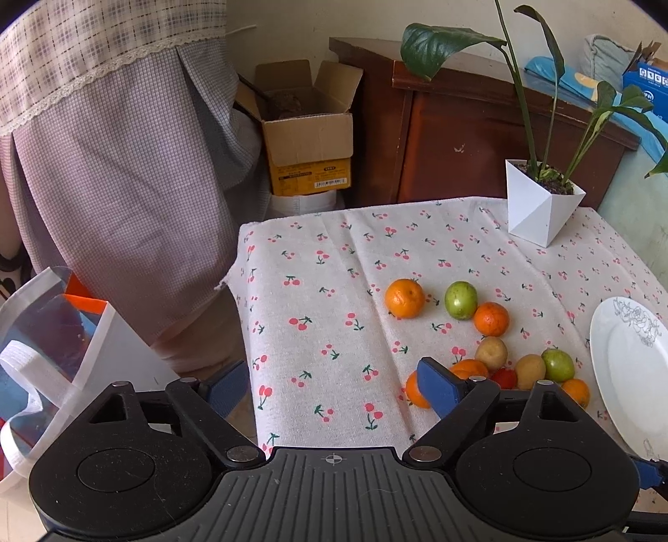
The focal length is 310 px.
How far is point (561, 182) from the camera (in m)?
0.29
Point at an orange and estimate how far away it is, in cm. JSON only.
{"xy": [404, 296], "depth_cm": 23.9}
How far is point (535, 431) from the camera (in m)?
0.06
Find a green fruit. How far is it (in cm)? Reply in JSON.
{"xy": [460, 296], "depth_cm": 24.0}
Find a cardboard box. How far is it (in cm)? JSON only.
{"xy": [309, 141], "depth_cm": 40.5}
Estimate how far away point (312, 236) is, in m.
0.32
